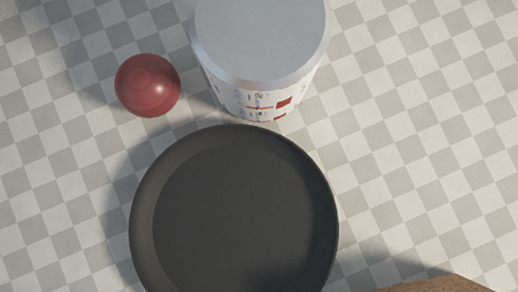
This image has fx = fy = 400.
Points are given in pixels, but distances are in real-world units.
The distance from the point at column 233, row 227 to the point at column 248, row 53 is 14.4 cm.
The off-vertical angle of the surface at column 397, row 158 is 90 deg.
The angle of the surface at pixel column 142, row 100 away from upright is 51 deg.
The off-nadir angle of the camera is 5 deg.
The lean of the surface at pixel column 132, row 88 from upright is 68 deg.
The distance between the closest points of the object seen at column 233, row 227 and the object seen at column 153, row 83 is 2.1 cm.
